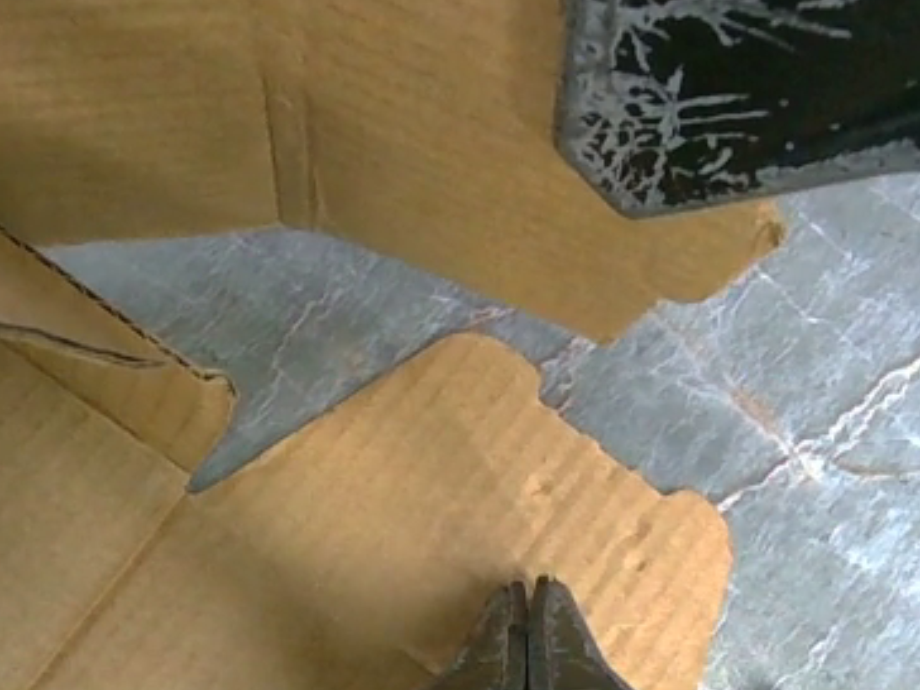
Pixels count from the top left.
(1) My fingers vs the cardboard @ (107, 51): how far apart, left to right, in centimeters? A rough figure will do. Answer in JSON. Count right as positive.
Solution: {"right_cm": -4}
